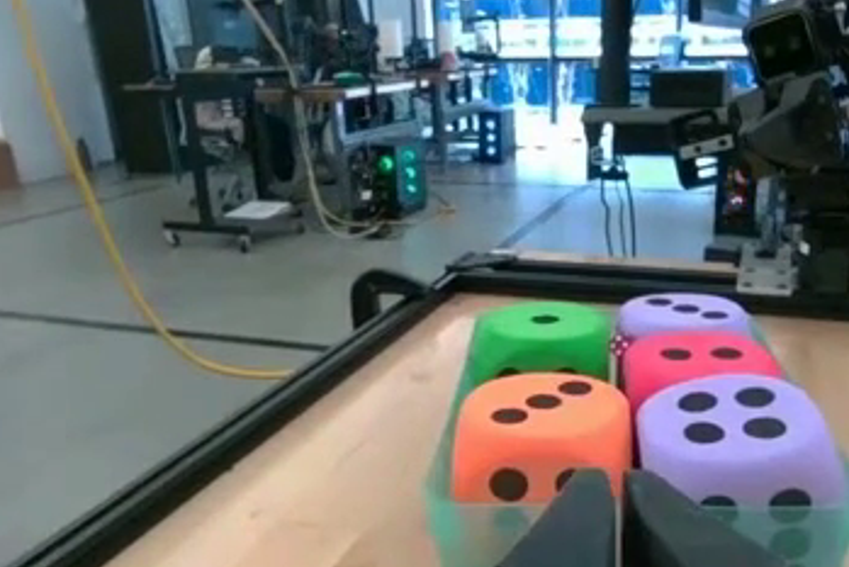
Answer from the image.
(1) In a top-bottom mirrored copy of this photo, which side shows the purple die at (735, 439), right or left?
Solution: right
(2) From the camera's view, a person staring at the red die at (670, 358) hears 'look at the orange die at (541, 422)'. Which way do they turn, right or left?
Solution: left
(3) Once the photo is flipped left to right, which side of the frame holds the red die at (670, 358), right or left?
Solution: left
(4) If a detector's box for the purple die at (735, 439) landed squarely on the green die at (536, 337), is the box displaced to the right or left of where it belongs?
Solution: left
